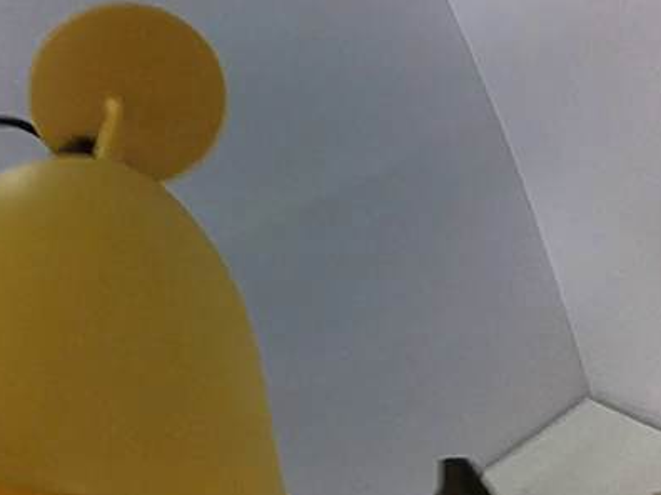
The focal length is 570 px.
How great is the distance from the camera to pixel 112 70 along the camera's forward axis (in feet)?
0.704

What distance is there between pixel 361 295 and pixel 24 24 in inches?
21.68

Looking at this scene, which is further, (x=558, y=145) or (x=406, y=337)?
(x=406, y=337)

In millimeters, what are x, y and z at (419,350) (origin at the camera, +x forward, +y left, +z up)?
(773, -122, -142)

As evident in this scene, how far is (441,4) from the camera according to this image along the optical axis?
0.744 m

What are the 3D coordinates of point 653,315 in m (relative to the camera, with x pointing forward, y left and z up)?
(0.651, -0.410, -0.094)

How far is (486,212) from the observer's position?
2.577 feet

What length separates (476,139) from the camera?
773mm

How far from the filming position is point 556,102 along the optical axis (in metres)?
0.652

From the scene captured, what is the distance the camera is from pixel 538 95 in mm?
675

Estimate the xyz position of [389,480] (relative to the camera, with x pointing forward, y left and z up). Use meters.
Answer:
(0.778, -0.083, -0.336)

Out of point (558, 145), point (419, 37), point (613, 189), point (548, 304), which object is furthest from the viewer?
point (548, 304)

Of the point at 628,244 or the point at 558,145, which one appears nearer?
the point at 628,244

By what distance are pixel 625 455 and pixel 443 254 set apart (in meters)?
0.391

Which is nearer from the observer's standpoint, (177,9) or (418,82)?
(177,9)

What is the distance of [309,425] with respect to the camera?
29.06 inches

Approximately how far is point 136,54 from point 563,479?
76.0 centimetres

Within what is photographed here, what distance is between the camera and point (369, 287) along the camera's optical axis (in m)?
0.745

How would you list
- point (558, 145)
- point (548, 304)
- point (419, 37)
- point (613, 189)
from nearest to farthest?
1. point (613, 189)
2. point (558, 145)
3. point (419, 37)
4. point (548, 304)

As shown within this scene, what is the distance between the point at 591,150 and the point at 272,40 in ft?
1.367

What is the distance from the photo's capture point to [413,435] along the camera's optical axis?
2.565 feet

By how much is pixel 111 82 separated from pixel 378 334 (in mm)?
588

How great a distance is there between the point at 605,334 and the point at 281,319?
1.522 feet
